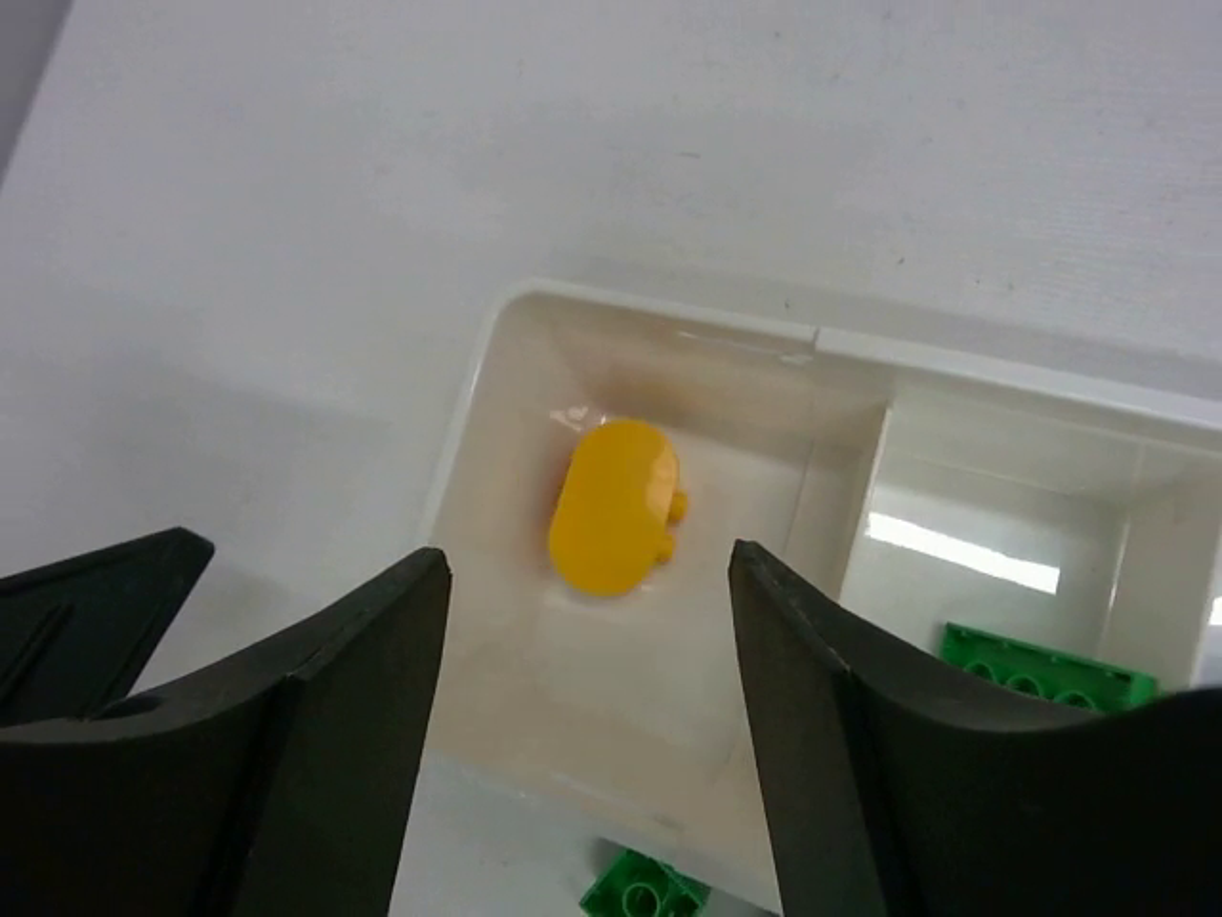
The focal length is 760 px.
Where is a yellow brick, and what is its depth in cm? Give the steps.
Pixel: (611, 509)
Opposite edges: (594, 594), (646, 422)
Size in the image = sqrt((646 - 594)^2 + (594 - 422)^2) = 180 px
Real size: about 6.3 cm
Depth = focal length * real size / size in the image = 760 * 6.3 / 180 = 26.6 cm
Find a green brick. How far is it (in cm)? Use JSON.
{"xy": [1041, 665], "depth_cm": 23.1}
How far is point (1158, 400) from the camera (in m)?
0.18
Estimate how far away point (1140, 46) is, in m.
0.28
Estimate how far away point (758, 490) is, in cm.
28.8
